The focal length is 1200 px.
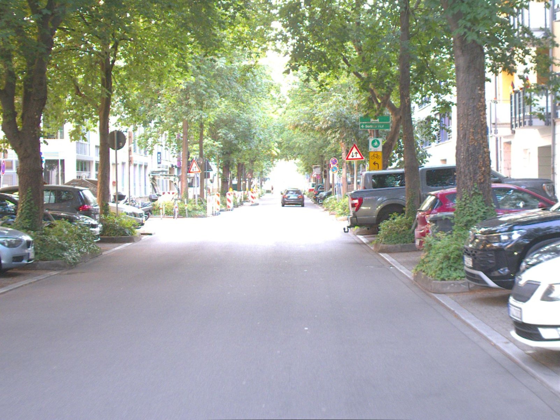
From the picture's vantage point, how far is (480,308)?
590 inches

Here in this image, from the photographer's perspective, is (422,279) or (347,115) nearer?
(422,279)

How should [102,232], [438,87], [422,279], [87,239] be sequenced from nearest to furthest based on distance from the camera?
[422,279] → [87,239] → [102,232] → [438,87]

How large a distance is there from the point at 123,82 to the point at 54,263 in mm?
12215

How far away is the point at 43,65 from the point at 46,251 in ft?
16.9

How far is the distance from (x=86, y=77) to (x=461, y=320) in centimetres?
2355

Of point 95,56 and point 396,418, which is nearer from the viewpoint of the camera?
point 396,418

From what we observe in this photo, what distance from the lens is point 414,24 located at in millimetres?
28697

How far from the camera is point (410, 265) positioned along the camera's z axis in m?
23.8

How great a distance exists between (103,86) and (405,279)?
21332 mm

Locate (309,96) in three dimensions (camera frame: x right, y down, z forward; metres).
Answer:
(1.58, -5.96, 63.41)

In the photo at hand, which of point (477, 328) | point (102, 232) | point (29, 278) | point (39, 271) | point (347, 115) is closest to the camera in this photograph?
point (477, 328)

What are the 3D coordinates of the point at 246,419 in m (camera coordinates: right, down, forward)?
(-0.22, 1.38, 7.98)

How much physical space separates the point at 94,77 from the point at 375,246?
46.0 feet

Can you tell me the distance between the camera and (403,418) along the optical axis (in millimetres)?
8008

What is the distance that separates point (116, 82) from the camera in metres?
35.8

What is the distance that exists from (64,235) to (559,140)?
20542 millimetres

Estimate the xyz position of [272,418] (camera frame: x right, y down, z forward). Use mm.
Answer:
(-48, 1382, 7995)

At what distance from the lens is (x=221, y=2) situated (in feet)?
79.8

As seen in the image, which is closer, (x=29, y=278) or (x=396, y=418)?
(x=396, y=418)

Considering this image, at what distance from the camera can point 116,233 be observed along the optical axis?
115ft

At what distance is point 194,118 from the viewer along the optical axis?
6068 centimetres

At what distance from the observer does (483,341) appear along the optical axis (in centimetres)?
1219
